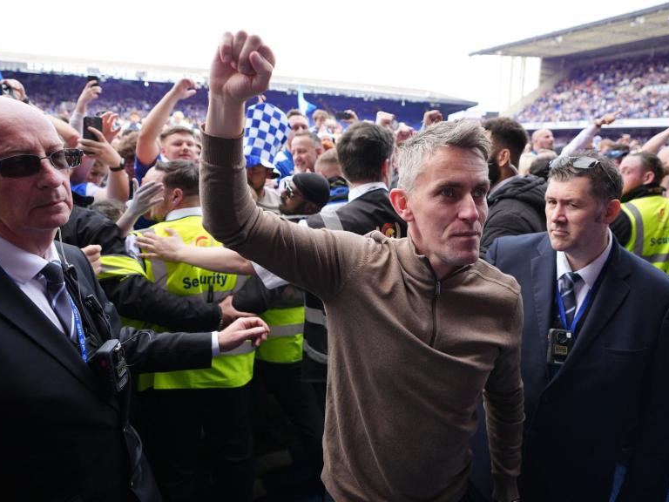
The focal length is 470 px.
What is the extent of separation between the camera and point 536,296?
235cm

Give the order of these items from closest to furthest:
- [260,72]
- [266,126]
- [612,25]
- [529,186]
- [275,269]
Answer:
[260,72] < [275,269] < [529,186] < [266,126] < [612,25]

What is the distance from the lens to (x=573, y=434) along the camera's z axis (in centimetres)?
219

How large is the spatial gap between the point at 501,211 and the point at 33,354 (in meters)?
2.72

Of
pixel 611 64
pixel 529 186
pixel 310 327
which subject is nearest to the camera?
pixel 310 327

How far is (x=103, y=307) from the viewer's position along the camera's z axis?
195 cm

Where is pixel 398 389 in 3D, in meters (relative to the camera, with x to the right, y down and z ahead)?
(0.22, 0.47, 1.60)

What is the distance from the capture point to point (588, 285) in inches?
91.8

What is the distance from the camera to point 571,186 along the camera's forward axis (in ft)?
7.70

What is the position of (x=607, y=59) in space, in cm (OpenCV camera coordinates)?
(1914, -1345, 3401)

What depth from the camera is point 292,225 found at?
1518mm

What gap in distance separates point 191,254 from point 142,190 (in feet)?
2.35

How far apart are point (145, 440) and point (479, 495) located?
190 cm

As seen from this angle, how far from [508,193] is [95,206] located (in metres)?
2.92

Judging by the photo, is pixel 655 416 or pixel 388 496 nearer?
pixel 388 496

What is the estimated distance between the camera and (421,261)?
1.67 meters

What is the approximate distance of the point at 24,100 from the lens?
3317 mm

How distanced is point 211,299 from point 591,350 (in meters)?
2.04

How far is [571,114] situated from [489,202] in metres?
34.2

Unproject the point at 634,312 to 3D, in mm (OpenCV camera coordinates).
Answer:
(1333, 274, 2163)

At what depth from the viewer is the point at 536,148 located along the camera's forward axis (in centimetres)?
923

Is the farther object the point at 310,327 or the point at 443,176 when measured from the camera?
the point at 310,327

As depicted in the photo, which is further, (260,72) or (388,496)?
(388,496)
